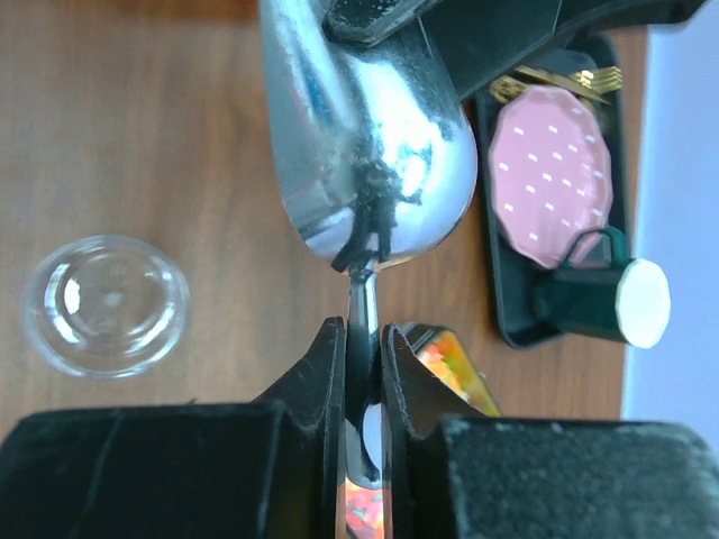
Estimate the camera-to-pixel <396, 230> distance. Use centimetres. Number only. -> 11.8
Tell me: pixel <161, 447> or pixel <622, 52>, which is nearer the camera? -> pixel <161, 447>
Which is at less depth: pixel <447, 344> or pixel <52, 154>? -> pixel <52, 154>
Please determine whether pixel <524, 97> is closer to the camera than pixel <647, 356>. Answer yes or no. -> Yes
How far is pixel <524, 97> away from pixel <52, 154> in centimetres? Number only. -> 42.3
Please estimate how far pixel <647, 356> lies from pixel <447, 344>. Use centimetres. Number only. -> 36.2
